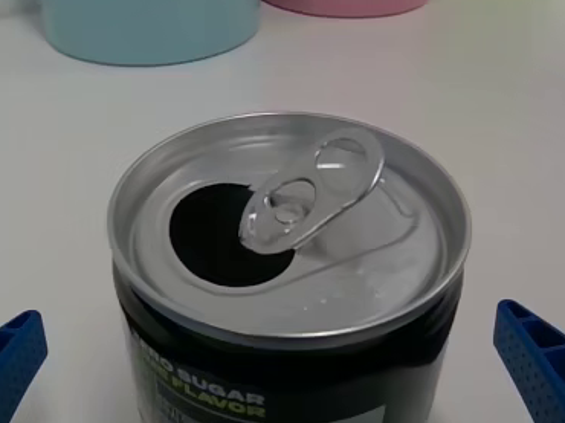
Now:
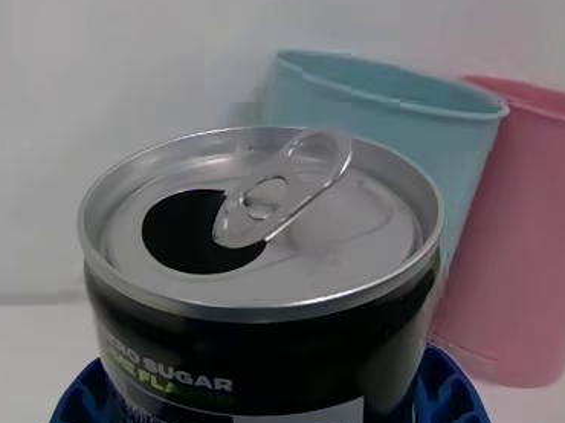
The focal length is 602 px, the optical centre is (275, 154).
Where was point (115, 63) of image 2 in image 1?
out of view
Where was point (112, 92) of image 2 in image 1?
out of view
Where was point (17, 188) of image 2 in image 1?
out of view
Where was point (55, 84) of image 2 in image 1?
out of view
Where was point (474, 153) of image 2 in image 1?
out of view
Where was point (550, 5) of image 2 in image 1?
out of view
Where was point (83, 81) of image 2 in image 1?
out of view
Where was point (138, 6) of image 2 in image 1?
out of view
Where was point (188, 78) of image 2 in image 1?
out of view
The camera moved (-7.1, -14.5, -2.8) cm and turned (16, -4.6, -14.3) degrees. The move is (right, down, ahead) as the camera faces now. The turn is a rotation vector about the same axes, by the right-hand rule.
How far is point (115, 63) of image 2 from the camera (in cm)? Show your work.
Same point in image 1: out of view, so can't triangulate
Depth by eye ≈ 42.9 cm
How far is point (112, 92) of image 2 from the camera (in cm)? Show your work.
Same point in image 1: out of view, so can't triangulate
Depth by eye ≈ 43.5 cm
